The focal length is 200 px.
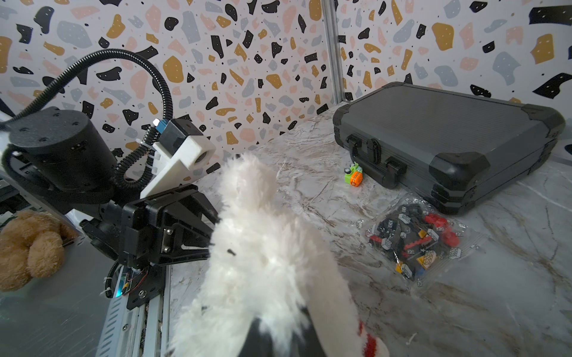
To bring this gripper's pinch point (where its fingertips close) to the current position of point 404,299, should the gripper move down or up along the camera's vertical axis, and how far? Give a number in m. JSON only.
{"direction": "down", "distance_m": 0.104}

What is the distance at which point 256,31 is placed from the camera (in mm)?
647

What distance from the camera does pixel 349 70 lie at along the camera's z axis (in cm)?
74.6

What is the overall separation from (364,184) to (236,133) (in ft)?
1.619

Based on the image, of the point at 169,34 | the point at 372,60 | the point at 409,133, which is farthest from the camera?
the point at 372,60

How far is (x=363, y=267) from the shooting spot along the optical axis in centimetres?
31.5

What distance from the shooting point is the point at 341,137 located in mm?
531

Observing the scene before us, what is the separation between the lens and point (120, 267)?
0.480 meters

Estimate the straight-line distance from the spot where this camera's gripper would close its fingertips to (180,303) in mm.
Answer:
365

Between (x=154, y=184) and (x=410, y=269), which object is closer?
(x=154, y=184)

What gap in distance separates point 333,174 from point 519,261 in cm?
31.8

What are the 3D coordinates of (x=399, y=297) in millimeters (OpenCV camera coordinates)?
(159, 154, 272)

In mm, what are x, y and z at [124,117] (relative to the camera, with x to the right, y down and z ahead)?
(-466, -163, 598)

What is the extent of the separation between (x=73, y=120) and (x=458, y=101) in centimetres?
58.6

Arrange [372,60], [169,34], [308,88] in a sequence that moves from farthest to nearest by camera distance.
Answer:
[308,88]
[372,60]
[169,34]

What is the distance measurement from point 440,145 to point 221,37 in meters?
0.636

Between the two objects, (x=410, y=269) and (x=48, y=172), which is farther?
(x=410, y=269)

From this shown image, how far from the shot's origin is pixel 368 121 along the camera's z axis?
1.436 ft

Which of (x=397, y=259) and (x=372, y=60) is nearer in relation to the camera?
(x=397, y=259)

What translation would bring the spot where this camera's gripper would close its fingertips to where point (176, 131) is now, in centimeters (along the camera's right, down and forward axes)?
(-10.2, -9.2, 10.4)

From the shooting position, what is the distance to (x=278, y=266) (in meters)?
0.077

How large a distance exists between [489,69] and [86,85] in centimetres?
95.6

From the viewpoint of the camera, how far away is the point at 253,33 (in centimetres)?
64.6

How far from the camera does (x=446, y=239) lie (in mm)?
288

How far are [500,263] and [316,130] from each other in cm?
52.6

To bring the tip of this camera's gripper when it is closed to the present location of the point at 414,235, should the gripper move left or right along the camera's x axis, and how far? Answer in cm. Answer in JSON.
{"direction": "right", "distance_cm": 19.5}

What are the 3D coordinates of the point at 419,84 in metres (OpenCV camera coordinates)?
(0.376, -0.232, 0.546)
